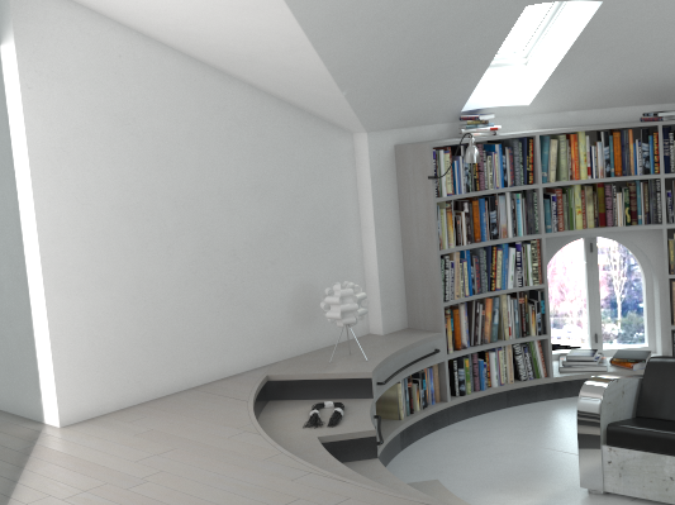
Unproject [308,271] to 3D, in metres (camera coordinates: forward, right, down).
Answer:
(7.81, -0.20, 0.13)

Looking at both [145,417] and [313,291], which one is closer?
[145,417]

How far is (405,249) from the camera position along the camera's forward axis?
826 cm

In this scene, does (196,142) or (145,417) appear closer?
(145,417)

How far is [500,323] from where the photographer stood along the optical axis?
28.0ft

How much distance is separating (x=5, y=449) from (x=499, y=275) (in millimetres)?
3889

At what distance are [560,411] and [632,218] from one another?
5.14 feet

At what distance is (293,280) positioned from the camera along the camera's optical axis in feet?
25.3

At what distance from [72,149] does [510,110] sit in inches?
141

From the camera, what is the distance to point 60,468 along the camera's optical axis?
18.8ft

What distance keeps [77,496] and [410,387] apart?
318 centimetres

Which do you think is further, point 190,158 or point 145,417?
point 190,158

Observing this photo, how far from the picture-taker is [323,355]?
773 centimetres

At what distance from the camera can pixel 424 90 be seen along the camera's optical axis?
7767 mm

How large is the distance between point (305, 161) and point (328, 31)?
161cm

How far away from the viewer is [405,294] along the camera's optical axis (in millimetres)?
8331

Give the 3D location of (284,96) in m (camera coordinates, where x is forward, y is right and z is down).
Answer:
(7.49, -0.36, -1.04)

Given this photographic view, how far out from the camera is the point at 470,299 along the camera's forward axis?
8272 mm

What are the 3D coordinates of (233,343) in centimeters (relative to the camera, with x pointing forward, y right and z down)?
(736, -68, 60)

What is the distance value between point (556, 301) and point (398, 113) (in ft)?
58.3

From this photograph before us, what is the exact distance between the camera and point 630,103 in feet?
28.3

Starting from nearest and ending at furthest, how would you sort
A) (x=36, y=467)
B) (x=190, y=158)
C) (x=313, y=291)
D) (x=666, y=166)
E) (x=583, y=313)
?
1. (x=36, y=467)
2. (x=190, y=158)
3. (x=313, y=291)
4. (x=666, y=166)
5. (x=583, y=313)

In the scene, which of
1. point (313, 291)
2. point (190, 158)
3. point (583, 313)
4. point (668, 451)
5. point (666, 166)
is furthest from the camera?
point (583, 313)
